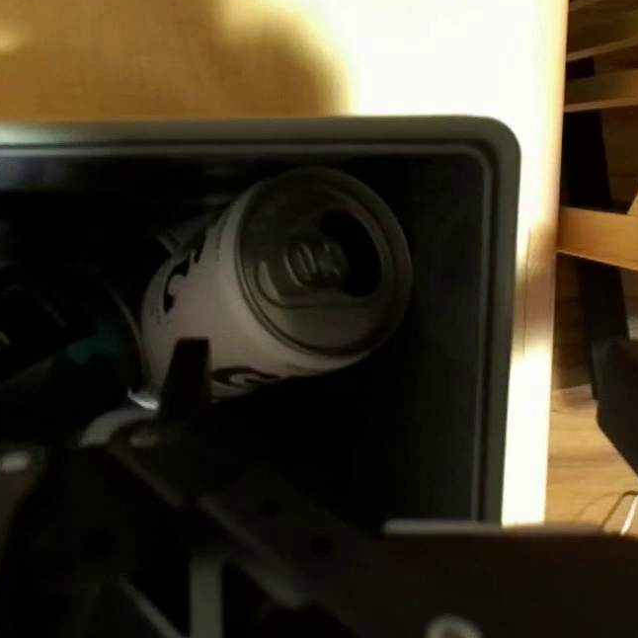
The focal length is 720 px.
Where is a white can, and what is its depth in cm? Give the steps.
Pixel: (285, 285)
Endpoints: (245, 192), (293, 375)
Span in pixels = sqrt((293 - 245)**2 + (375 - 192)**2) = 189 px
Physical span ~ 5.1 cm
Distance from the camera = focal length * physical span / span in pixels = 720 * 5.1 / 189 = 19.4 cm
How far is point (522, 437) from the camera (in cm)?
52.6
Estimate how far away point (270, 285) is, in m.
0.19
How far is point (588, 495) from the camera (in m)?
1.39
